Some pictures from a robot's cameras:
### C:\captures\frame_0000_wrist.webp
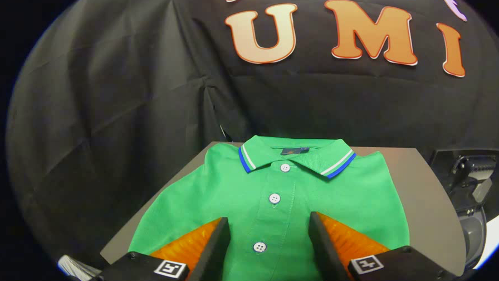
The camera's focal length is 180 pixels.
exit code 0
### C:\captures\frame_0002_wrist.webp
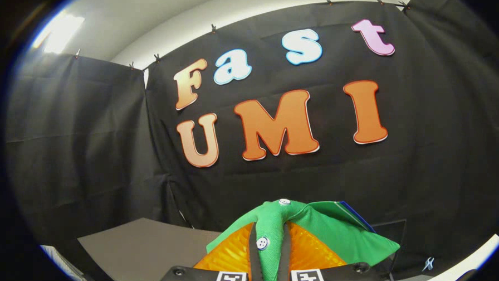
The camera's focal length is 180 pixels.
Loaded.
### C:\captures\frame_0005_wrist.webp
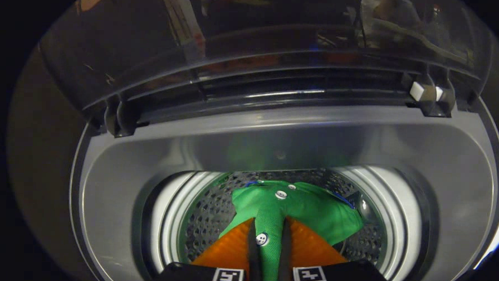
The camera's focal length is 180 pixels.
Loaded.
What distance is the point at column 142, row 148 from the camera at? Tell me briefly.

Approximately 0.134 m.

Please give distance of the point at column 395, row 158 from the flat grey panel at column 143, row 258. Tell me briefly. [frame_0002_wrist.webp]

approx 1.016 m

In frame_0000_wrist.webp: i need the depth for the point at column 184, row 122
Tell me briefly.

Roughly 0.886 m.

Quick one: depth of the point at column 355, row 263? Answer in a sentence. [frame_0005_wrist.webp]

It's 0.057 m away.

